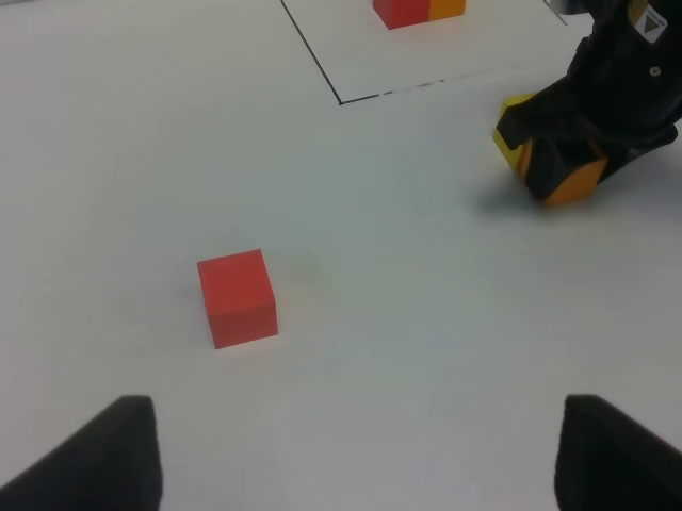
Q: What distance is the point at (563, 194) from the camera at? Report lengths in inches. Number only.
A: 18.6
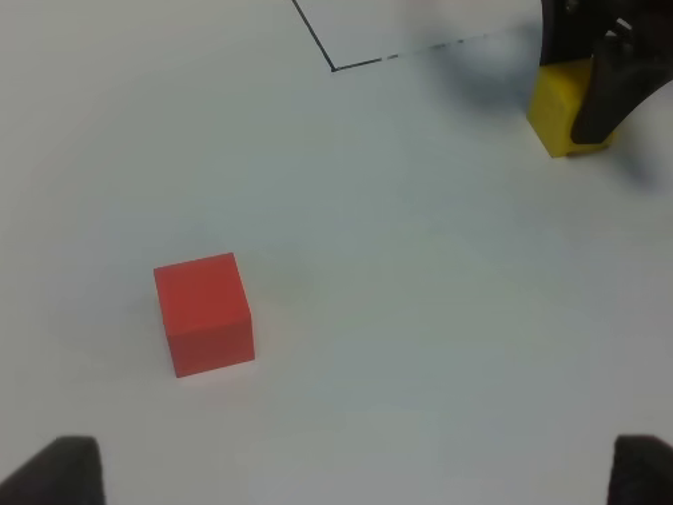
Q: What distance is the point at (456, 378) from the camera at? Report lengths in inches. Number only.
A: 16.0
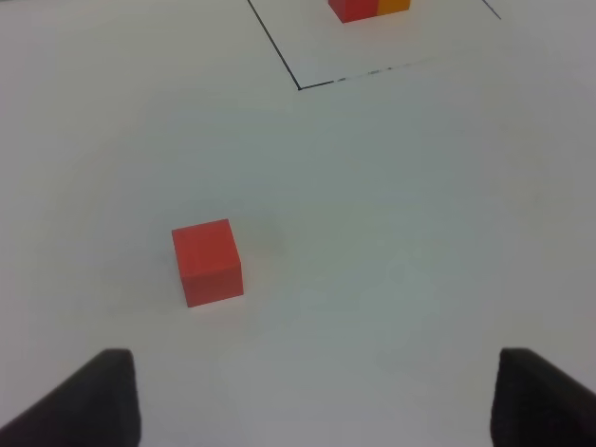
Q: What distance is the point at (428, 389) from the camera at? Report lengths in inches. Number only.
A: 14.6
